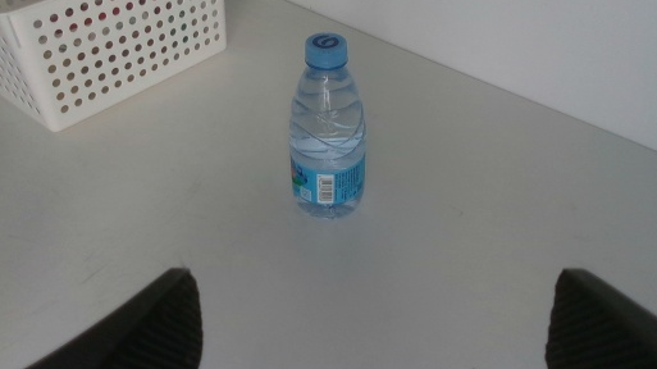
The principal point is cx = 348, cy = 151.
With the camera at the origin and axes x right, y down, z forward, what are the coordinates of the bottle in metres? (-0.016, -0.020, 0.451)
